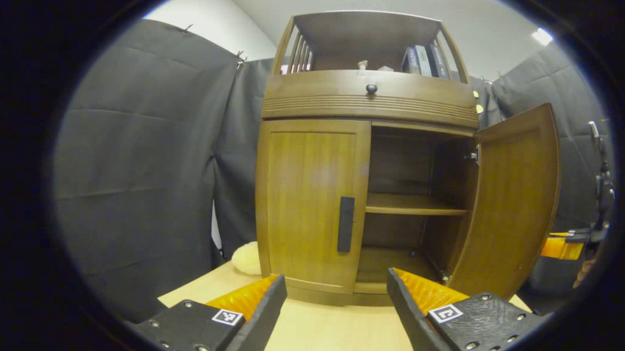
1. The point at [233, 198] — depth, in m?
around 1.093 metres
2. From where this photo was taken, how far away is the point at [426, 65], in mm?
around 456 millimetres
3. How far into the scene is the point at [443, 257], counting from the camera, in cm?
around 44.5 centimetres
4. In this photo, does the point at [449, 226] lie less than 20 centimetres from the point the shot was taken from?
no
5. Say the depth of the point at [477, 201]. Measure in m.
around 0.318 metres
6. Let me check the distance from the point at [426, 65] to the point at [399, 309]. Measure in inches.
around 28.7 inches
